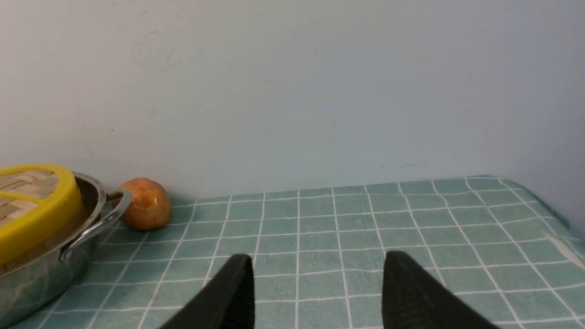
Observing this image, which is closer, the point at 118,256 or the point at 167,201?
the point at 118,256

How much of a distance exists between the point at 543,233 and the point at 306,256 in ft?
0.87

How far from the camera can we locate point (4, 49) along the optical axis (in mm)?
522

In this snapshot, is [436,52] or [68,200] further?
[436,52]

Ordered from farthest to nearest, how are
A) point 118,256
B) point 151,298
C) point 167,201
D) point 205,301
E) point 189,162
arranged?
point 189,162 → point 167,201 → point 118,256 → point 151,298 → point 205,301

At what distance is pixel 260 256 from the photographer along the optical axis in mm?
472

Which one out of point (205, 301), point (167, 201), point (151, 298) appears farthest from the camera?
point (167, 201)

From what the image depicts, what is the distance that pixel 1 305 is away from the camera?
0.37 metres

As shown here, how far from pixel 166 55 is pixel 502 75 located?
42.5cm

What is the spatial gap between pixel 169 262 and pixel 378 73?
342 mm

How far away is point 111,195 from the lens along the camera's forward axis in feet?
1.60

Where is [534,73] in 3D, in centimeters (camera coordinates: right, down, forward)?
(31.1, -11.7, 54.6)

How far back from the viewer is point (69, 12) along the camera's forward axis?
507 millimetres

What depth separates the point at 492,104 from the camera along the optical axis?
56.3 cm

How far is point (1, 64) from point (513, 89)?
2.113 feet

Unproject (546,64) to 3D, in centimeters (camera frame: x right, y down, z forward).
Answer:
(32.4, -12.7, 54.1)

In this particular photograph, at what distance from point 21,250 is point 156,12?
0.29m

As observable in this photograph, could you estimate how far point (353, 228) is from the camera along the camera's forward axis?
20.12 inches

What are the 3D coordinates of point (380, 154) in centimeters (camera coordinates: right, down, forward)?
(12.2, -1.3, 59.1)

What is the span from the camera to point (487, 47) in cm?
53.1

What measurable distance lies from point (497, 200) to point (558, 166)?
0.456 ft

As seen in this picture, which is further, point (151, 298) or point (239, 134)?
point (239, 134)

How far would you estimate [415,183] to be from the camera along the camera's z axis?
0.60m
